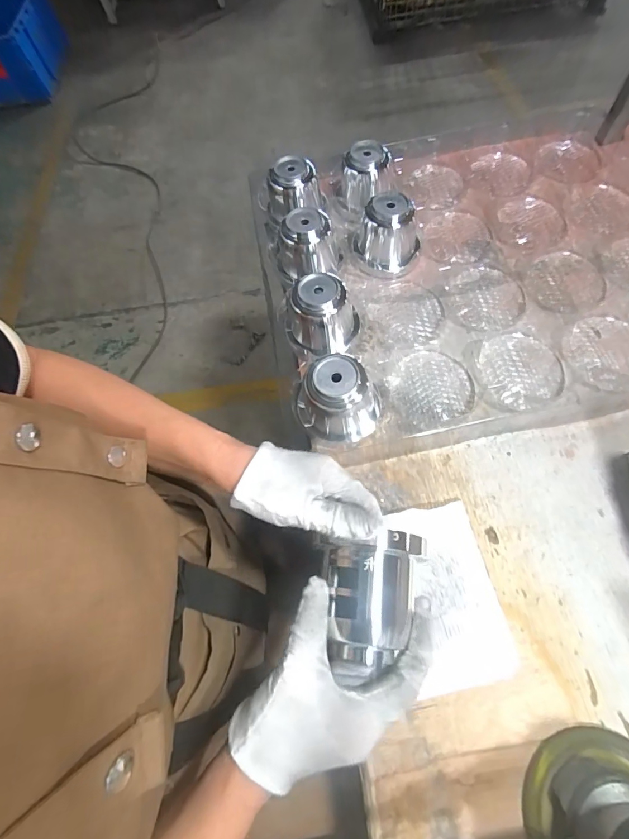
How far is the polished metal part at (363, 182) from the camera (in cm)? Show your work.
Edges: (359, 141), (359, 217)
Real size: about 10.6 cm
Size in the image = 217 - 141 = 76 px
Focal length: about 400 px
Distance = focal length * real size / size in the image = 400 * 10.6 / 76 = 55.8 cm
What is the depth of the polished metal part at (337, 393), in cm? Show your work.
Edges: (337, 353), (337, 444)
Real size: about 9.3 cm
Size in the image = 444 - 353 = 91 px
Distance = focal length * real size / size in the image = 400 * 9.3 / 91 = 40.9 cm
